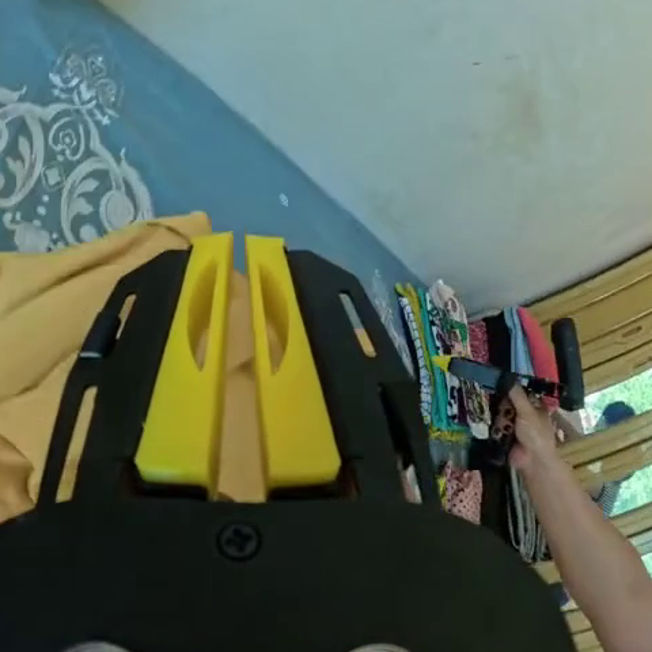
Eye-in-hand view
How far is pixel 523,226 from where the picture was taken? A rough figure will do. about 122 cm
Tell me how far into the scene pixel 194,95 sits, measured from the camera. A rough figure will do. about 54 cm
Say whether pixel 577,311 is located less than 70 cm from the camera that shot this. no
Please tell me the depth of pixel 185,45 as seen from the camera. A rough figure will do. about 51 cm
